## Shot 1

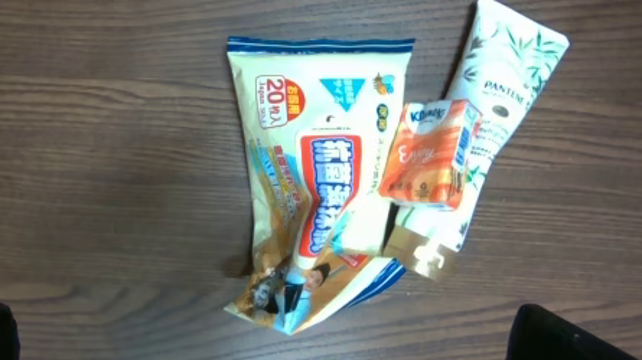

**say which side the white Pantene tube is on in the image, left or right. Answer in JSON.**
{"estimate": "right"}

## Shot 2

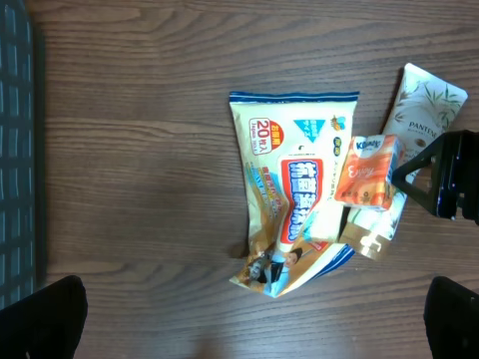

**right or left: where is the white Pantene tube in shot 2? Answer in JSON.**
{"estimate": "right"}

